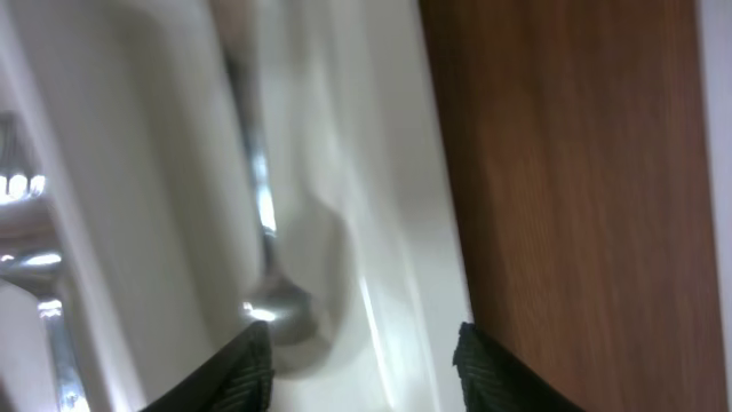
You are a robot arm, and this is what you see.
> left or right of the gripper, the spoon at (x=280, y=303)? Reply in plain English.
The spoon at (x=280, y=303) is positioned to the gripper's left.
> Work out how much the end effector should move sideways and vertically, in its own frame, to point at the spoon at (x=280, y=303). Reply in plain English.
To line the gripper up with the spoon at (x=280, y=303) in its own frame, it should move 1.5 inches left and 1.6 inches down.
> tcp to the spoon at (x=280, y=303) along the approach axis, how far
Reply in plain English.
The approach depth from the fingertips to the spoon at (x=280, y=303) is about 2.5 inches.
